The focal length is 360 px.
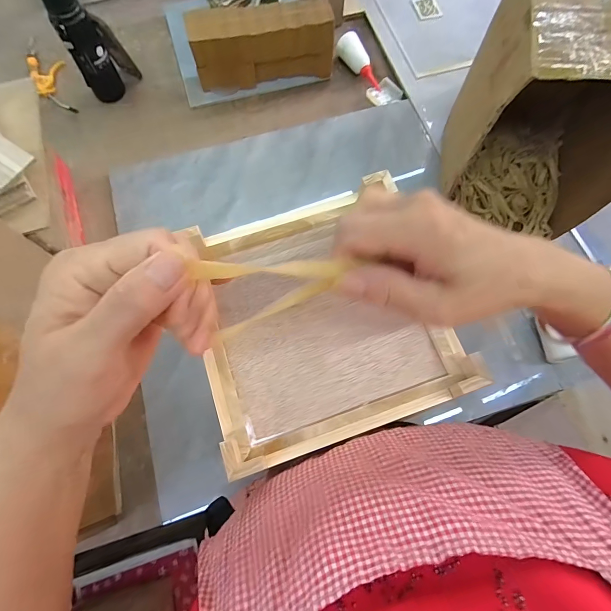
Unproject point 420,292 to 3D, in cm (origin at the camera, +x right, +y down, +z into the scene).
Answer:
(6.5, -0.7, 20.1)

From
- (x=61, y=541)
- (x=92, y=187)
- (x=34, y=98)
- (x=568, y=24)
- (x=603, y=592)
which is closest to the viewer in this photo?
(x=603, y=592)

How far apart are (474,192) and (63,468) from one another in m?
0.850

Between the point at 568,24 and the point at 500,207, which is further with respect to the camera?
the point at 500,207

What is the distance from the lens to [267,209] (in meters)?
0.834

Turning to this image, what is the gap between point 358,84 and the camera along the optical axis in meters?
0.974

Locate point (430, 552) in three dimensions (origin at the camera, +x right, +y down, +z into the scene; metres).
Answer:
(0.061, 0.121, 0.176)

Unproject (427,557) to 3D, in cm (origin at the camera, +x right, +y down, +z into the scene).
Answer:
(5.9, 12.2, 17.3)

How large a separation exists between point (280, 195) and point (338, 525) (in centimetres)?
74.9

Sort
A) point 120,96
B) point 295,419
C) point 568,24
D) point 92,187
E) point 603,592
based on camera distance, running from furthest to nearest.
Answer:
point 120,96
point 92,187
point 568,24
point 295,419
point 603,592

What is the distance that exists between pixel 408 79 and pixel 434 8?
25.9 centimetres

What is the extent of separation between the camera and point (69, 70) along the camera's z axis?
95.6 cm

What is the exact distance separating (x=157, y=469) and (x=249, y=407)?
48.7 cm

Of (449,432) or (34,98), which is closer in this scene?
(449,432)

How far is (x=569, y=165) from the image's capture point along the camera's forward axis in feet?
2.378

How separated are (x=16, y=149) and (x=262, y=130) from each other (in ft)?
1.737

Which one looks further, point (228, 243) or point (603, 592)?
point (228, 243)

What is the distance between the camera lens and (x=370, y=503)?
0.205 m

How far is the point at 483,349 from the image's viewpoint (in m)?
0.782

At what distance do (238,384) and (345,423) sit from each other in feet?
0.312

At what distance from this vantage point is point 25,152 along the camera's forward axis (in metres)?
0.604

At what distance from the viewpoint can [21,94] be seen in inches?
27.47

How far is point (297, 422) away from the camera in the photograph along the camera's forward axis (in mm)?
297
